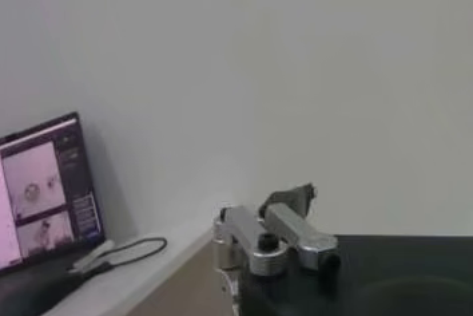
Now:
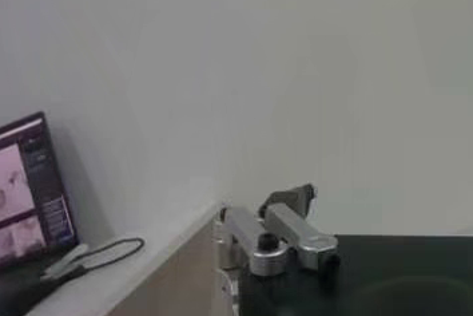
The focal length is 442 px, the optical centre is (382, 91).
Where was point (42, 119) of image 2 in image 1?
[76, 119]
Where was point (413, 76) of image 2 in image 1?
[433, 91]
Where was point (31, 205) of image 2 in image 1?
[62, 201]
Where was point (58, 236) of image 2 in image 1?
[85, 232]
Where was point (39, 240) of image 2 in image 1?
[68, 235]
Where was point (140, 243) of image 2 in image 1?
[163, 242]
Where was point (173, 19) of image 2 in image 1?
[202, 27]
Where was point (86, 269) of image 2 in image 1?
[111, 265]
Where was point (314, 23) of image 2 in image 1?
[338, 35]
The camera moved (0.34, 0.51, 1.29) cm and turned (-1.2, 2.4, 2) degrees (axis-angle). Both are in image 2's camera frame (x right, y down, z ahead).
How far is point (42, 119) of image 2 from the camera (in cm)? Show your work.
Match in image 1: (76, 119)
Lens distortion: too large to triangulate
Depth by eye ≈ 77.8 cm
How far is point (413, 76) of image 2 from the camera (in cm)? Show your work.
Match in image 1: (433, 91)
Lens distortion: small
With the camera's turn undone = (433, 91) rotated by (1.2, -2.4, -2) degrees = (414, 80)
Shift in y = 80 - 76 = 4 px, too small to triangulate
Depth by eye ≈ 74.1 cm
